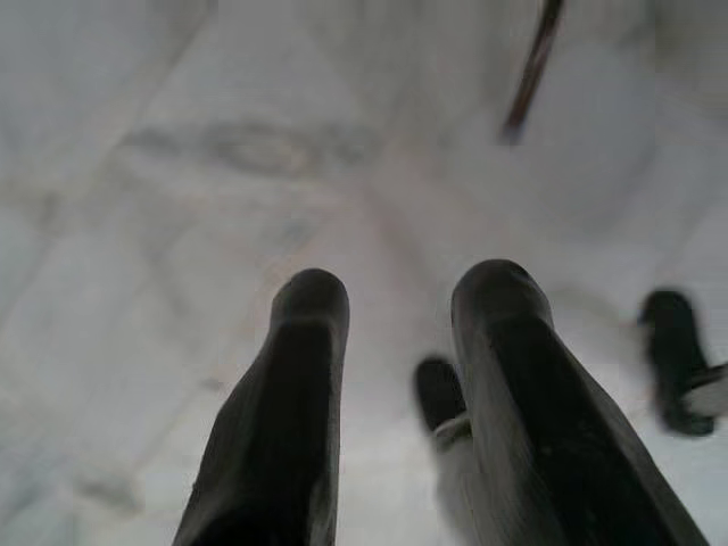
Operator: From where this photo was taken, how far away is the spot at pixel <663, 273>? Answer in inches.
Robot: about 22.9 inches
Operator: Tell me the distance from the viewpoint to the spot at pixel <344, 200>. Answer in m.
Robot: about 0.621 meters
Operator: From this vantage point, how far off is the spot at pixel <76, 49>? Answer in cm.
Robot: about 81.2 centimeters
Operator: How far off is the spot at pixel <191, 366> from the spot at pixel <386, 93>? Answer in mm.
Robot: about 455 millimeters
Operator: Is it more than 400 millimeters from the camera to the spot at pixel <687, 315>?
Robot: yes
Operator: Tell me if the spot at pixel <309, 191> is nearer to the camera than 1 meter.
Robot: yes
